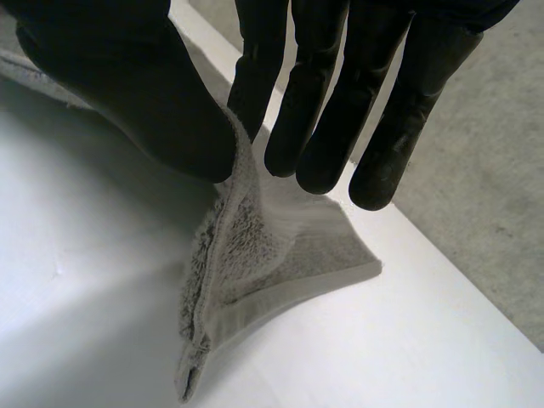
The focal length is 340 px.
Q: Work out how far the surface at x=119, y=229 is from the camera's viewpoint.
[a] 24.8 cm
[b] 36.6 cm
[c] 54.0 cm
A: a
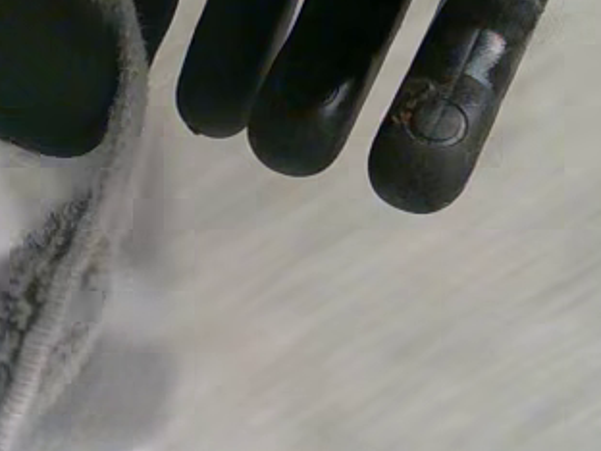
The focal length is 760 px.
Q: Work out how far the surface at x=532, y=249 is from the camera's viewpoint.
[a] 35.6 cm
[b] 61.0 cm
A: b
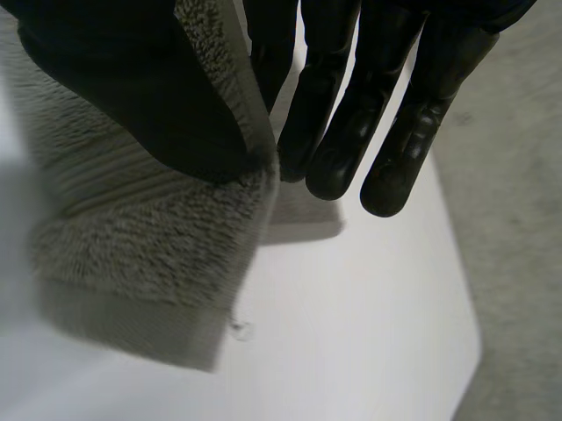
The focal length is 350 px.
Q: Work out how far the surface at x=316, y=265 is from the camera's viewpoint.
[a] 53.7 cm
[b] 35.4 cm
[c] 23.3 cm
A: b
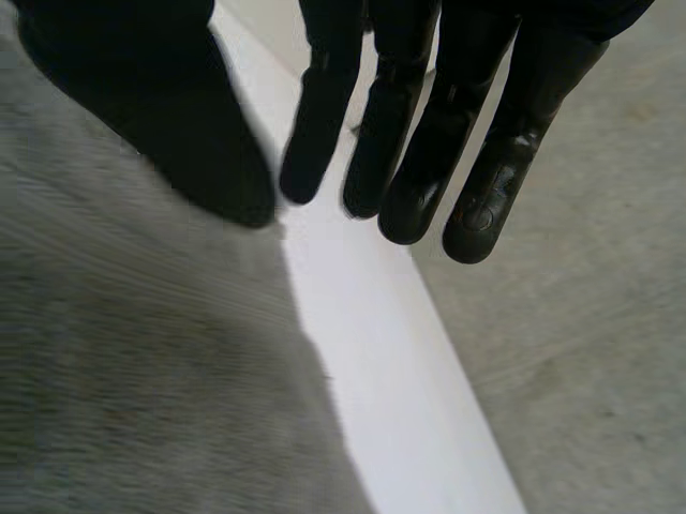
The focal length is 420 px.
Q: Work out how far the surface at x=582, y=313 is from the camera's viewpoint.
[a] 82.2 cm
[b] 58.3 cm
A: b
